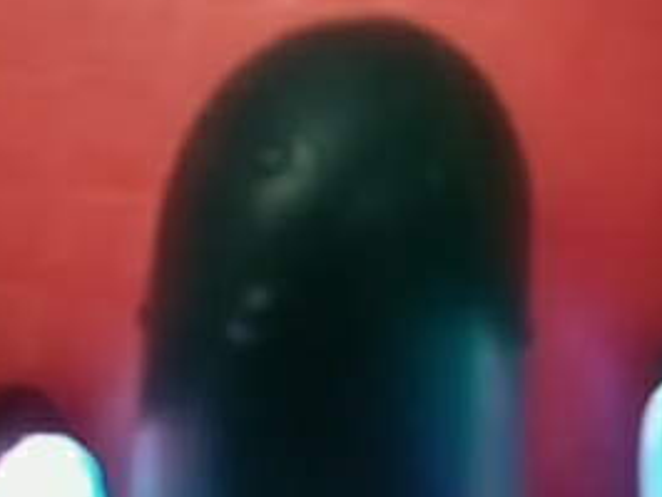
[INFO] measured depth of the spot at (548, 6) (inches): 3.4
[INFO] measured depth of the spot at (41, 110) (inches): 3.5
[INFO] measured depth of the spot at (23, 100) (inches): 3.5
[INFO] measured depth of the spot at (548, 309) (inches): 3.5
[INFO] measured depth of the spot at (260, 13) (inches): 3.5
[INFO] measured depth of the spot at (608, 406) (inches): 3.6
